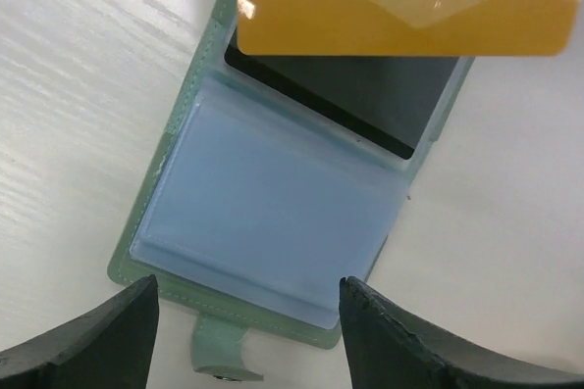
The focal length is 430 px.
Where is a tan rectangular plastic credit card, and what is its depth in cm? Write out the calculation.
Pixel: (284, 26)
Opposite edges: (238, 27), (571, 27)
Size in the image = 571 - 238 = 333 px
Real size ≈ 8.4 cm
Distance = focal length × real size / size in the image = 430 × 8.4 / 333 = 10.8 cm
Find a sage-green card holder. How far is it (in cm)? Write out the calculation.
Pixel: (281, 171)
Opposite edges: (160, 142), (386, 237)
Size in the image = √((386 - 160)² + (237 - 142)²) = 245 px
Real size ≈ 10.2 cm
Distance = focal length × real size / size in the image = 430 × 10.2 / 245 = 17.9 cm
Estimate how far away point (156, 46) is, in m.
0.148
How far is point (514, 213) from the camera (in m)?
0.206
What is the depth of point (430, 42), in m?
0.110
